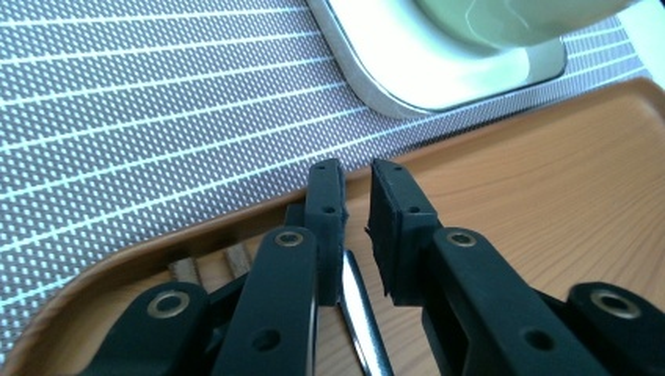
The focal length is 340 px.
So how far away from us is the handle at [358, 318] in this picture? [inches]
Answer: ~4.2 in.
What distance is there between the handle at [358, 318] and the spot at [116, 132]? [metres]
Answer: ~0.093 m.
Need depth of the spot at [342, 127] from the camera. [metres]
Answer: ~0.134 m.
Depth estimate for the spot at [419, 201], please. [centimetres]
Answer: ~7.9 cm.
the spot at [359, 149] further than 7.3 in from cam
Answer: No.
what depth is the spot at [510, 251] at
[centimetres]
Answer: ~14.5 cm.
